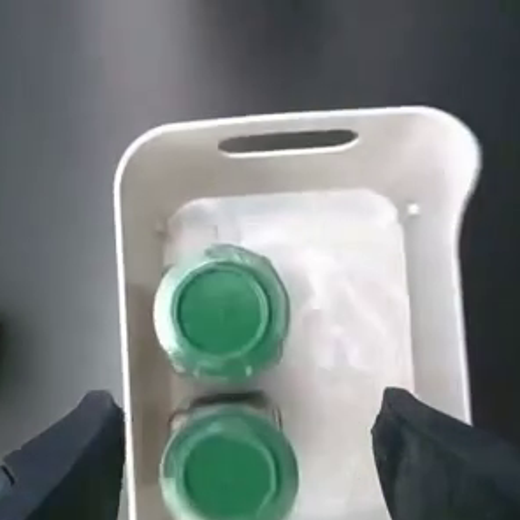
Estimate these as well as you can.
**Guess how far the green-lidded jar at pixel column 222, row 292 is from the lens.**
Depth: 18.7 centimetres.

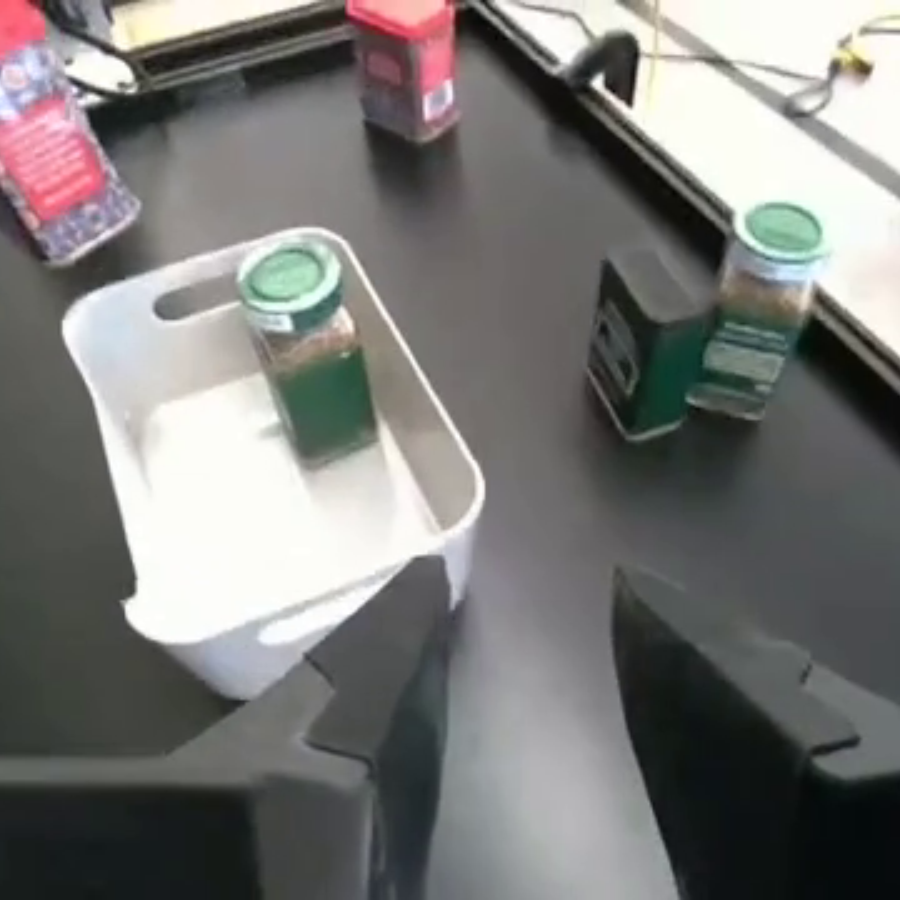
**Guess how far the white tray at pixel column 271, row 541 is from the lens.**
Depth: 38.3 centimetres.

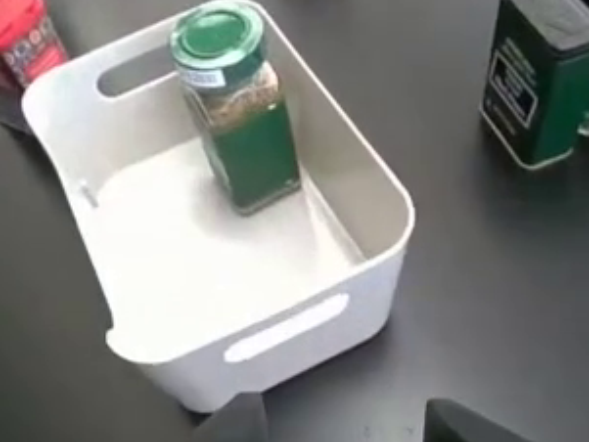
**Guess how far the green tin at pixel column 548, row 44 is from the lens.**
Depth: 29.8 centimetres.

